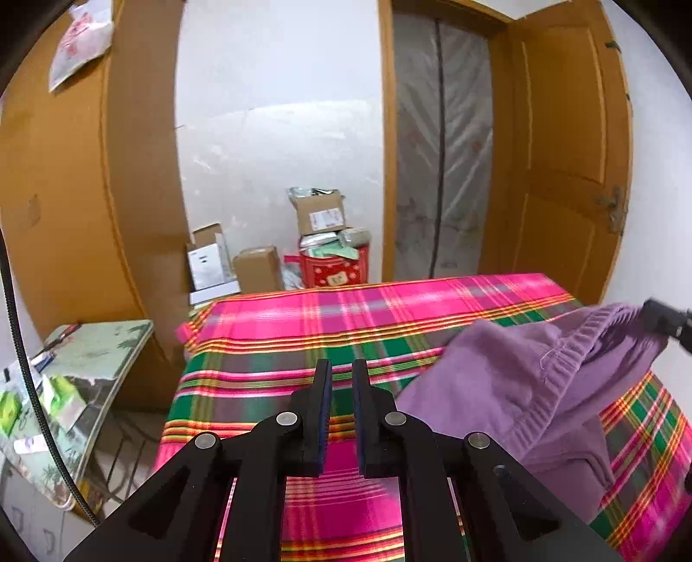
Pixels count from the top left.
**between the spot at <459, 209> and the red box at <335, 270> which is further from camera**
the spot at <459, 209>

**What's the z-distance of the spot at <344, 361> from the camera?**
about 32.3 cm

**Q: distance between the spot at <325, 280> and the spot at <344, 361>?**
about 71.1 cm

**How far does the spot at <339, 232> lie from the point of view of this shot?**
about 104.5 cm

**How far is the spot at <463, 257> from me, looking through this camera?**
about 167.2 cm

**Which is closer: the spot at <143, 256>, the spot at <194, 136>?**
the spot at <143, 256>

